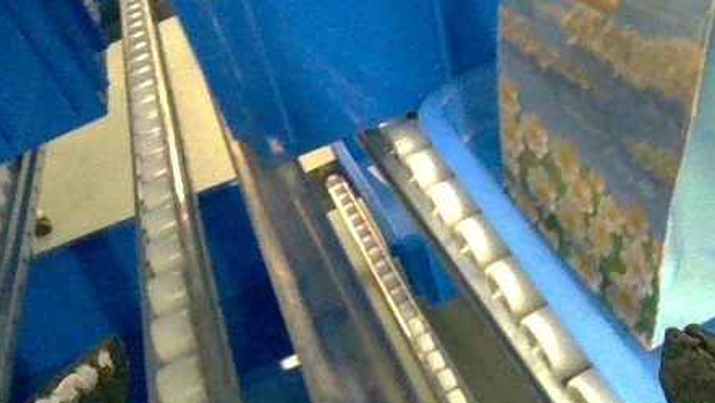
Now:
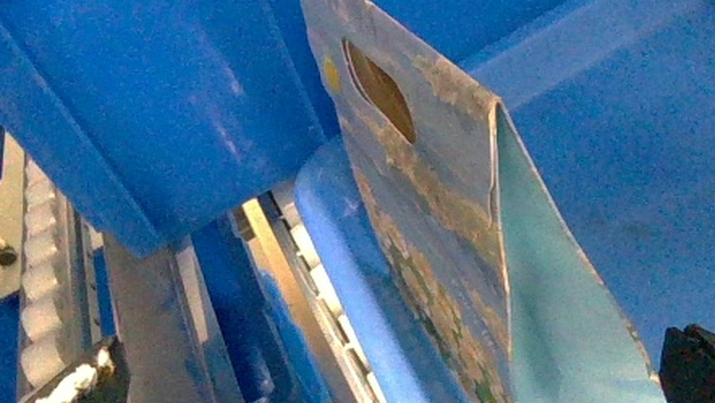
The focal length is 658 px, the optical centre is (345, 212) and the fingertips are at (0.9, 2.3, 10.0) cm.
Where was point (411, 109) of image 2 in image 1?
out of view
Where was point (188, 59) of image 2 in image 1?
out of view
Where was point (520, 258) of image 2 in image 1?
[708, 88]
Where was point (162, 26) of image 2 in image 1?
out of view
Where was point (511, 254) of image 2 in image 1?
[705, 81]
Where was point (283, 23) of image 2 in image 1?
out of view
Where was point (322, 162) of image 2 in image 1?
[446, 96]
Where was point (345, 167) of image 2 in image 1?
[467, 102]
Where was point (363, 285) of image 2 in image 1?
[493, 190]
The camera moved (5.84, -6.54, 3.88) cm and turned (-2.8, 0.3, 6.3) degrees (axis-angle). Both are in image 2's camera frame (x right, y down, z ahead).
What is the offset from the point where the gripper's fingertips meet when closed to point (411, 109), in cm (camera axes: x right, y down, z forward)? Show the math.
In image 1: out of view, so can't triangulate
Estimated depth ≈ 15.7 cm
Right of the camera = (x - centre x) × depth / focal length = (411 - 345) × 15.7 / 658 = 1.6 cm
Down from the camera = (y - centre y) × depth / focal length = (109 - 212) × 15.7 / 658 = -2.5 cm
From the fingertips = (right, down, depth) - fingertips = (1.6, -2.5, 15.7) - (0.9, 2.3, 10.0) = (0.7, -4.8, 5.7) cm
Between the fingers? no
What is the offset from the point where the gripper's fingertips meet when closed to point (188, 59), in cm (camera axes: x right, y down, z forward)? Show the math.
In image 1: out of view, so can't triangulate
Estimated depth ≈ 29.1 cm
Right of the camera = (x - centre x) × depth / focal length = (188 - 345) × 29.1 / 658 = -6.9 cm
Down from the camera = (y - centre y) × depth / focal length = (59 - 212) × 29.1 / 658 = -6.8 cm
From the fingertips = (right, down, depth) - fingertips = (-6.9, -6.8, 29.1) - (0.9, 2.3, 10.0) = (-7.8, -9.1, 19.1) cm
Between the fingers? no
